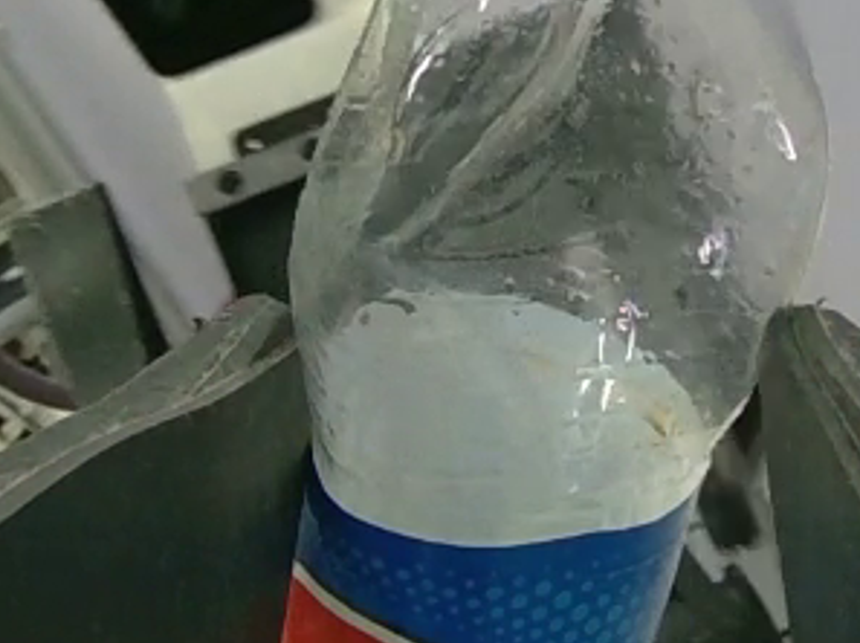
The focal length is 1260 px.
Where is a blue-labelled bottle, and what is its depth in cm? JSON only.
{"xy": [568, 181], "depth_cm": 11.9}
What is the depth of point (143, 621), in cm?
9.0
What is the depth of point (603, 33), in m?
0.12
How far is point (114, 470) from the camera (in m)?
0.09
